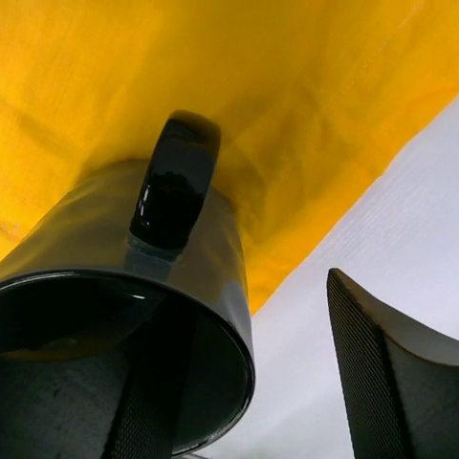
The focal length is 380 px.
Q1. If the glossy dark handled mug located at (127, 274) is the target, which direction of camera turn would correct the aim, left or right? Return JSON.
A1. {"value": "left"}

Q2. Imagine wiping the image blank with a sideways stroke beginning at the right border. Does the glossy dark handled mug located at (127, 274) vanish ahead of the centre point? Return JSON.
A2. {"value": "no"}

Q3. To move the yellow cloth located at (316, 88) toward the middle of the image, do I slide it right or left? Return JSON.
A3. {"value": "left"}

